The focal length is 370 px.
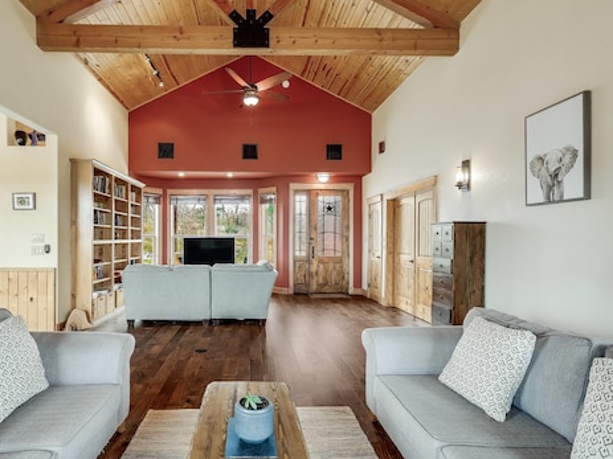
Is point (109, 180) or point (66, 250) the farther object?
point (109, 180)

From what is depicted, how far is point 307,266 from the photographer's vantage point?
27.5 ft

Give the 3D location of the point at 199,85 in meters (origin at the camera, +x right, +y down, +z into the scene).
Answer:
(-2.27, -3.00, 7.55)

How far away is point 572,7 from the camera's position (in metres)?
3.11

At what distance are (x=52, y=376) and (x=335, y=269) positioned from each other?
679cm

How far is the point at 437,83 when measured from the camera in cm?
542

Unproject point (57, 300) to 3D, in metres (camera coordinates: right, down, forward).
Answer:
(-3.14, 0.90, 4.28)

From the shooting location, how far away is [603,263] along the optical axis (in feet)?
9.24

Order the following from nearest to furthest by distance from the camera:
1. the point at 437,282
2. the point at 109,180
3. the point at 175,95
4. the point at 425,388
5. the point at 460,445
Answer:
1. the point at 460,445
2. the point at 425,388
3. the point at 437,282
4. the point at 109,180
5. the point at 175,95

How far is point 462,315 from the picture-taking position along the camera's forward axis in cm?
399

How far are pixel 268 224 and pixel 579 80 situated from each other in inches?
251

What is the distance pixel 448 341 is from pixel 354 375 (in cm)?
130

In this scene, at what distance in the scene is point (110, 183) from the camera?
573 cm

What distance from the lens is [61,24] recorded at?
4141 millimetres

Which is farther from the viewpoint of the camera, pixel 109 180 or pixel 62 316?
pixel 109 180

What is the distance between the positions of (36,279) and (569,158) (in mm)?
5567

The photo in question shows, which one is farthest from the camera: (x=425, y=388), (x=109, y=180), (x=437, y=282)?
(x=109, y=180)

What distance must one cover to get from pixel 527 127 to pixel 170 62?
5.72m

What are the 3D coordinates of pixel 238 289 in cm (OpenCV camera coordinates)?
(-98, 85, 516)

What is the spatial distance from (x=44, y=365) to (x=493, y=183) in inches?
169

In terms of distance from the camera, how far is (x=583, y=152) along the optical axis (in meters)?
2.97

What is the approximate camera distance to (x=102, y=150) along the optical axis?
589cm

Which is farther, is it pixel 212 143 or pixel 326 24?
pixel 212 143
